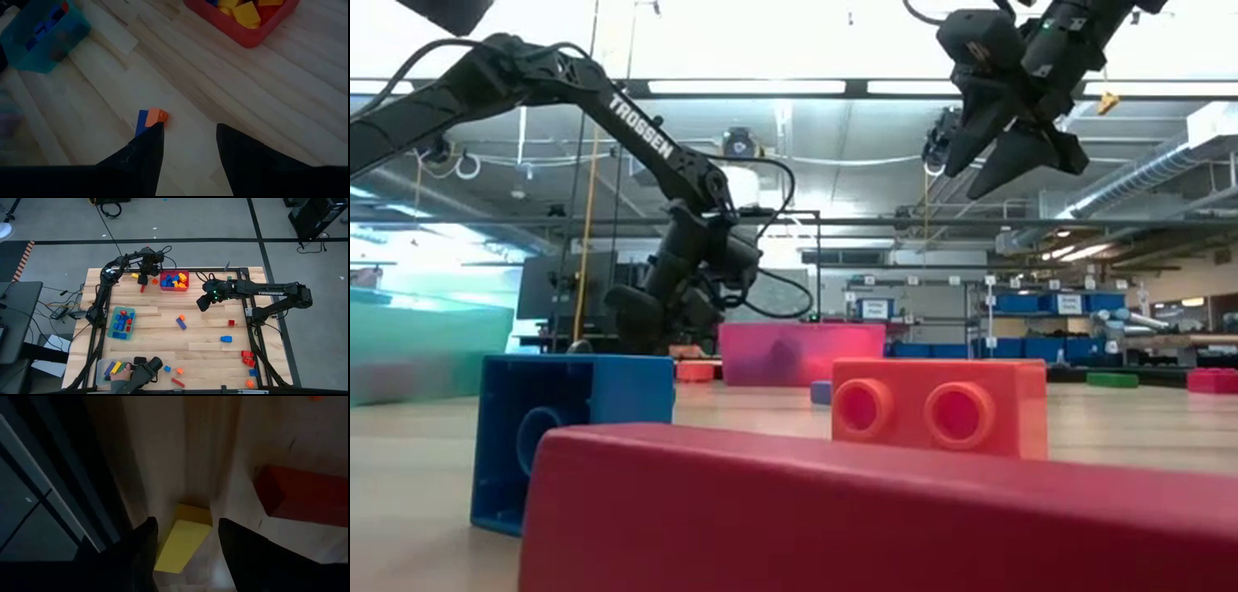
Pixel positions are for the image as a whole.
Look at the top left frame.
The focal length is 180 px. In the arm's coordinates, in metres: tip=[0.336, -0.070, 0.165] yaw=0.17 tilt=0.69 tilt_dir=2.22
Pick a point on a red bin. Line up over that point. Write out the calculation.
Red bin: pixel (245, 30)
Where the gripper would land: (224, 136)
Error right in the image ≈ 0.043 m
Error up in the image ≈ 0.136 m
Image right, in the arm's axes = (cos(yaw), sin(yaw)) = (cos(0.17), sin(0.17)) = (0.986, 0.169)
Image up, in the arm's axes = (-sin(yaw), cos(yaw)) = (-0.169, 0.986)
Move = error right × image right + error up × image up = 0.043 × (0.986, 0.169) + 0.136 × (-0.169, 0.986) = (0.019, 0.141) m
Target = tip + move = (0.336, -0.070) + (0.019, 0.141) = (0.355, 0.071) m
Length of the move = √(0.019² + 0.141²) = 0.142 m
Lined up already (within 0.02 m)? 0.142 ≥ 0.02, so no
